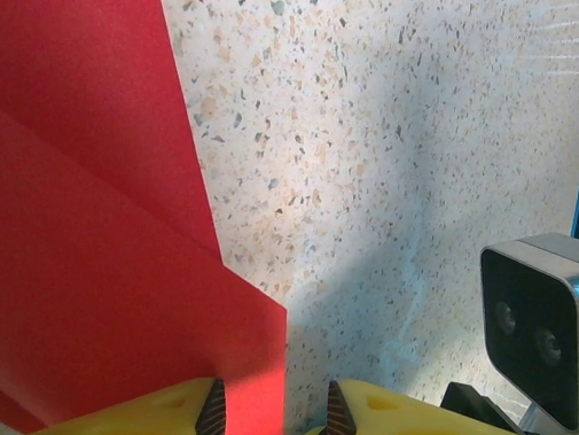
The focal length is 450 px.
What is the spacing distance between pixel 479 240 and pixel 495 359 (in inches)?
5.07

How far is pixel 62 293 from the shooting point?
7.4 cm

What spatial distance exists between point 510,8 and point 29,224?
0.814ft

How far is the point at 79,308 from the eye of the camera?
0.077 m

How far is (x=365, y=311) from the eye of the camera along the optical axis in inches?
6.64

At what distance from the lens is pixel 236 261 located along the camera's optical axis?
0.372 ft

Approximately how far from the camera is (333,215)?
5.62 inches

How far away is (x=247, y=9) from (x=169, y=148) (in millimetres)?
39

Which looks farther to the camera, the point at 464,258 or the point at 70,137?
the point at 464,258

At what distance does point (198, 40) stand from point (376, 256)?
0.341 feet

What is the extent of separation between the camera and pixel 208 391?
7.8cm

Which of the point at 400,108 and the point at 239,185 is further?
the point at 400,108

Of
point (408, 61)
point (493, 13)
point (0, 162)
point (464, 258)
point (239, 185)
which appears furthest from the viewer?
point (464, 258)

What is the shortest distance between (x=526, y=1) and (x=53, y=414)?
28.6 cm

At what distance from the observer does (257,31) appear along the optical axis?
0.351ft

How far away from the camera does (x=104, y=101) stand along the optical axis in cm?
7.7

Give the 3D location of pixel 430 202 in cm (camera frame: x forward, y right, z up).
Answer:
(19.7, 6.1, 0.6)

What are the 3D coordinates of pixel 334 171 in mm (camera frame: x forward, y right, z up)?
(139, 14, 14)

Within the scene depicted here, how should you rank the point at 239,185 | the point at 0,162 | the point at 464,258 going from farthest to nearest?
the point at 464,258, the point at 239,185, the point at 0,162

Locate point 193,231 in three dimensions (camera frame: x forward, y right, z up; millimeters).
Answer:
(97, -21, -3)

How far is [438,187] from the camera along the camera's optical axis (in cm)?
20.1

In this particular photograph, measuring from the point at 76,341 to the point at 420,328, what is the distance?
0.560 feet
